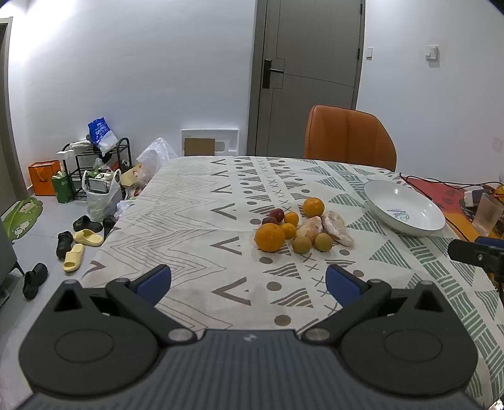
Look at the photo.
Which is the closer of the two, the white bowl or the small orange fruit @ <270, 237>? The nearer to the camera, of the white bowl and the small orange fruit @ <270, 237>, is the small orange fruit.
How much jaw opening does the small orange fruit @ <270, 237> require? The real-world width of the small orange fruit @ <270, 237> is close to 4.1 cm.
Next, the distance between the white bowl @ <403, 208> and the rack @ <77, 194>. The 3D distance between the white bowl @ <403, 208> and the rack @ <77, 194> comes to 233.0 cm.
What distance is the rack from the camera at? Along the camera's viewing axis, the rack is 173.9 cm out.
